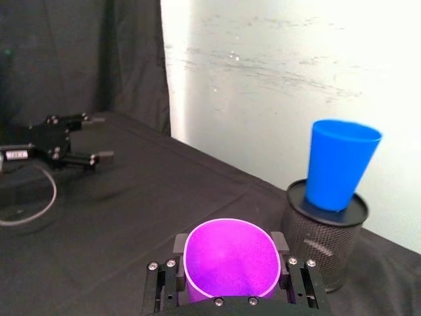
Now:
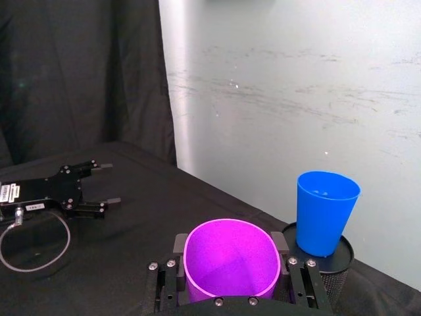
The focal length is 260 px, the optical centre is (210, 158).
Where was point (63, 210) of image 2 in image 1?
[49, 160]
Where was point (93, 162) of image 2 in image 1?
[83, 115]
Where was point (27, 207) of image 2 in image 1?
[7, 154]
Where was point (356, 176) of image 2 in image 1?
hidden
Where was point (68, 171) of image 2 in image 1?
[55, 121]
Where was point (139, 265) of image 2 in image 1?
[132, 226]
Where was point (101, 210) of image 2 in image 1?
[91, 162]
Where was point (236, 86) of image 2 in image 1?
[237, 58]
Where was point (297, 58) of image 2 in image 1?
[302, 27]
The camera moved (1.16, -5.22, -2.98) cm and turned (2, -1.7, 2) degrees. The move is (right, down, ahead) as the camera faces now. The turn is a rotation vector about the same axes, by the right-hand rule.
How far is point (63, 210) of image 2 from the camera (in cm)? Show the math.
In image 1: (49, 160)
Lens distortion: small
With the camera's turn undone = (49, 160) rotated by (-2, 1.7, -2) degrees = (60, 174)
Shift in y = 174 - 210 = -36 px
Pixels from centre = 174 - 158 = 16 px
Depth = (focal length · move down - pixels from centre · move ahead) / shift = (260 · (-5.22) - 16 · (-2.98)) / (-36) = (-1357.2 - (-47.68)) / (-36) = -1309.52 / (-36) = 36.4 cm
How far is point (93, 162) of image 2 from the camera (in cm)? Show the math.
In image 1: (83, 115)
Lens distortion: small
With the camera's turn undone = (83, 115) rotated by (-2, 1.7, -2) degrees = (92, 129)
Shift in y = 129 - 162 = -33 px
Pixels from centre = 129 - 158 = -29 px
Depth = (focal length · move down - pixels from centre · move ahead) / shift = (260 · (-5.22) - (-29) · (-2.98)) / (-33) = (-1357.2 - 86.42) / (-33) = -1443.62 / (-33) = 43.7 cm
